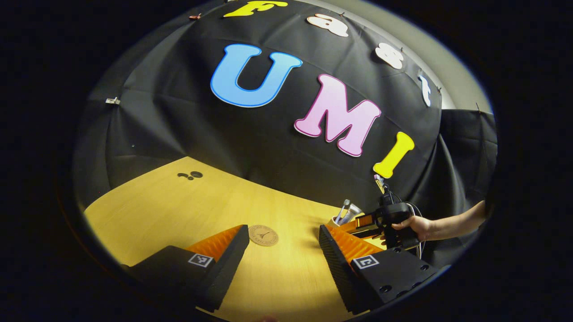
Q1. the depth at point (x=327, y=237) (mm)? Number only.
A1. 117

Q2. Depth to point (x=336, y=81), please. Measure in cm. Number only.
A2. 48.9

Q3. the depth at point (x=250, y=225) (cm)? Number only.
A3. 37.0

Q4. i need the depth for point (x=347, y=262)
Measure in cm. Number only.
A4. 7.4

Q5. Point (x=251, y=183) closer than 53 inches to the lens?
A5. yep

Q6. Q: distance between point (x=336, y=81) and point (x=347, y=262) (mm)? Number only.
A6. 661

